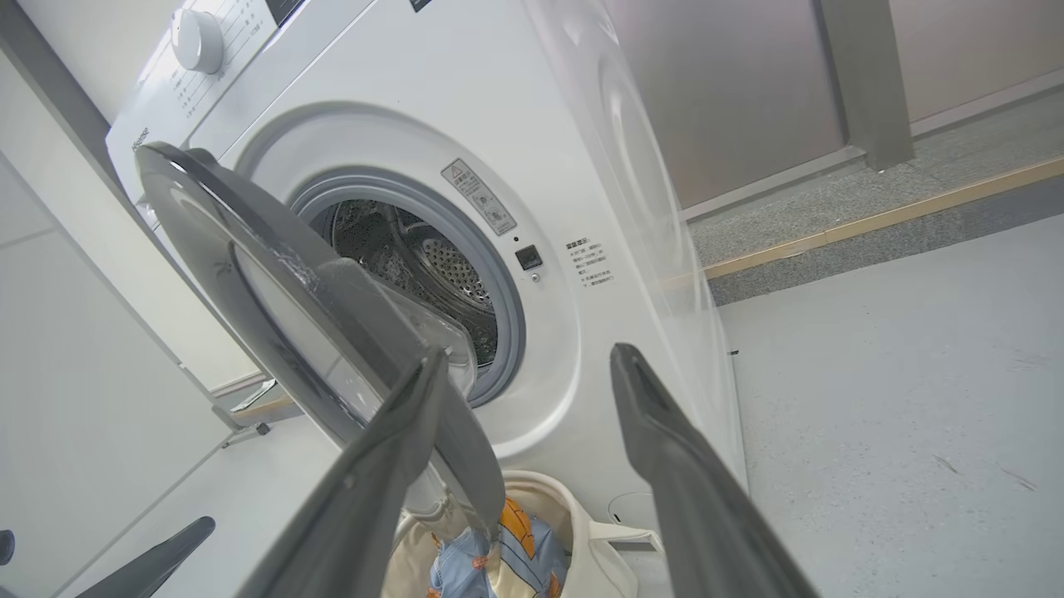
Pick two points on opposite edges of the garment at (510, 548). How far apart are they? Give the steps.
Actual size ≈ 15.3 cm
Opposite edges: (439, 548), (563, 548)
Size in the image = 563 − 439 = 124 px
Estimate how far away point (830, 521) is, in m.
0.52
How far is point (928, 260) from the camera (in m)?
0.82
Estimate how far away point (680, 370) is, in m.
0.41
